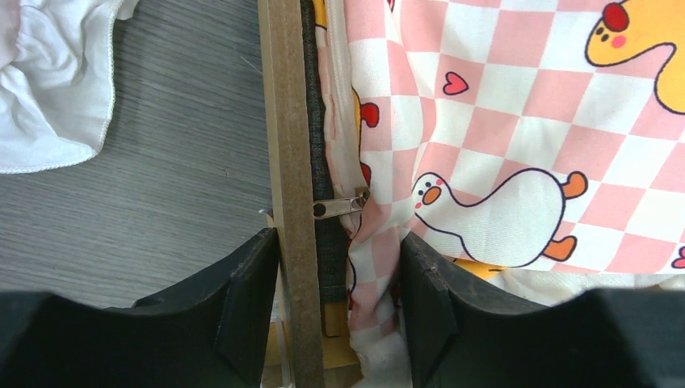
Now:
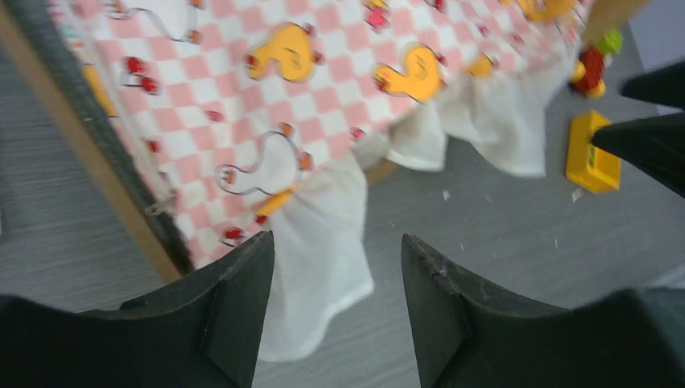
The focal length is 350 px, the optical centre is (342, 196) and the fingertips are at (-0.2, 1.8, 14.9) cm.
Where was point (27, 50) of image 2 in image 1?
out of view
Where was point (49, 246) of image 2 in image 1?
[150, 181]
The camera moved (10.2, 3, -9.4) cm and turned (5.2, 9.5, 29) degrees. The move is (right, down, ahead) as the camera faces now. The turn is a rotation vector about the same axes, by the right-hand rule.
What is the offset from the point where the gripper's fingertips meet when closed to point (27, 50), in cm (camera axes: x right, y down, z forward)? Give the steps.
In image 1: out of view, so can't triangulate
Depth by eye ≈ 19.6 cm
Right of the camera ≈ -17.9 cm
Down from the camera ≈ -8.3 cm
Offset = (right, down, depth) - fingertips = (-17.9, -8.3, 19.6) - (-0.2, 1.8, 14.9) = (-17.7, -10.1, 4.7) cm
Is that point where the fingertips would close? no
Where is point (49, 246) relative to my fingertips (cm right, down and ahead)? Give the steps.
In image 1: (150, 181)
Lens distortion: small
With the camera's turn undone = (150, 181) rotated by (-5.2, -9.5, -29) degrees = (93, 334)
Disparity in y = 334 - 246 = 88 px
Pixels from centre = 334 - 196 = 138 px
Depth = (focal length * move down - pixels from centre * move ahead) / disparity = (350 * 3 - 138 * (-9.4)) / 88 = (1050 - (-1297.2)) / 88 = 2347.2 / 88 = 26.7 cm
Right of the camera ≈ -22.7 cm
Down from the camera ≈ 3.8 cm
Offset = (right, down, depth) - fingertips = (-22.7, 3.8, 26.7) - (-0.2, 1.8, 14.9) = (-22.5, 2.0, 11.8) cm
Is that point where the fingertips would close? no
